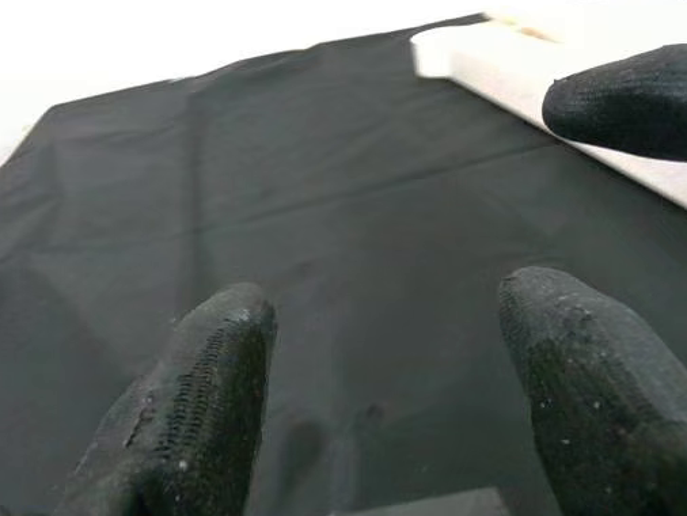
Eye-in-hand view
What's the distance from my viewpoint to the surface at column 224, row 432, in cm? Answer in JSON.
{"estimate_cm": 6.8}
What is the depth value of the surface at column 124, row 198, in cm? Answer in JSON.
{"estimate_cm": 40.2}
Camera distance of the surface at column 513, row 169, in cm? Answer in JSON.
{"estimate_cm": 33.5}
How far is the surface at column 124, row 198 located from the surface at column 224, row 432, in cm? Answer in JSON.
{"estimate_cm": 36.9}
